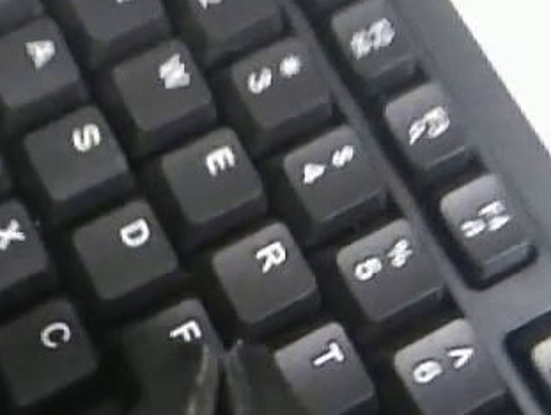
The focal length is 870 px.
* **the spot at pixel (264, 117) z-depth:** 151 millimeters
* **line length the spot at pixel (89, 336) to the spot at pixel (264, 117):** 47 millimeters
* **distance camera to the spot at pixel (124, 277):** 141 millimeters
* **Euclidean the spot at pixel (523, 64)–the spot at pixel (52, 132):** 93 millimeters
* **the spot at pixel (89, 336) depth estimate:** 140 millimeters
